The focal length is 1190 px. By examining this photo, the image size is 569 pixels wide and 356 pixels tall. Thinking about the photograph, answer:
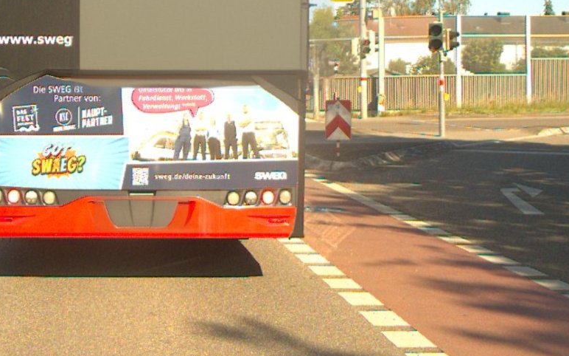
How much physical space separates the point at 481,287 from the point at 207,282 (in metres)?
2.15

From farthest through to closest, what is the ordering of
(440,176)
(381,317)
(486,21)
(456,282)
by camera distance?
(486,21), (440,176), (456,282), (381,317)

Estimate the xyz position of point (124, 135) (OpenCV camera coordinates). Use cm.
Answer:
(-121, -30, 896)

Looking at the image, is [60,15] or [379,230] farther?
[379,230]

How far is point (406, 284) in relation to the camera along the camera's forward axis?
9589 mm

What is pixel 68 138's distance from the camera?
891 cm

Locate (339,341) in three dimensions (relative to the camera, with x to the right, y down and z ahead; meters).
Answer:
(0.33, 0.95, 7.48)

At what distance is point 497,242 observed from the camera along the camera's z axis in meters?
12.5

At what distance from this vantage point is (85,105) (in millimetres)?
8903

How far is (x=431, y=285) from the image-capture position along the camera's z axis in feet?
32.2

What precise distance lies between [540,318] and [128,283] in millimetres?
3110

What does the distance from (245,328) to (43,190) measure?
2.07m

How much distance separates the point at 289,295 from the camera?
8992mm

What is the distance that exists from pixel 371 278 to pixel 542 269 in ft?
5.60

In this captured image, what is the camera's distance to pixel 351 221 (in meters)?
14.1

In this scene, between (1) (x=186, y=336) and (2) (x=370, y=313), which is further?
(2) (x=370, y=313)

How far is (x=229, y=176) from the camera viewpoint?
9.11 metres

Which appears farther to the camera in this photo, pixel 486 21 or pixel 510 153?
pixel 486 21

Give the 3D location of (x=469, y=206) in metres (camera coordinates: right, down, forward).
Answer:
(2.44, 0.35, 16.28)

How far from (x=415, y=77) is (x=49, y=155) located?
192 feet

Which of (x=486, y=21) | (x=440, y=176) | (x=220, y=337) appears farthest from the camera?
(x=486, y=21)

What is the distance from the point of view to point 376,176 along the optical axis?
21.0 m

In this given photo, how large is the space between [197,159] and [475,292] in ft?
7.83
